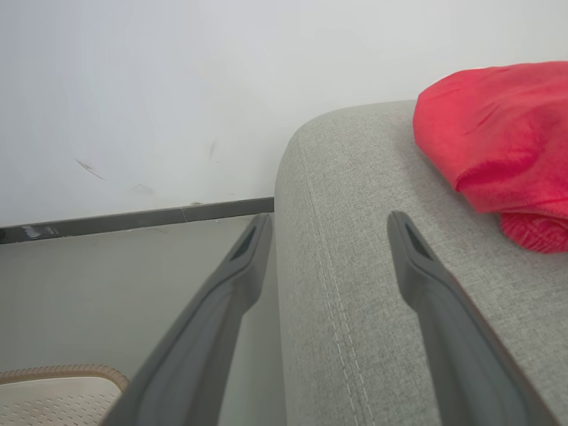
depth at the spot at pixel (x=529, y=289): 13.5 centimeters.
estimated depth of the spot at pixel (x=196, y=313): 7.3 centimeters.
est. distance the spot at pixel (x=529, y=289) to the spot at pixel (x=382, y=253): 8.0 centimeters.
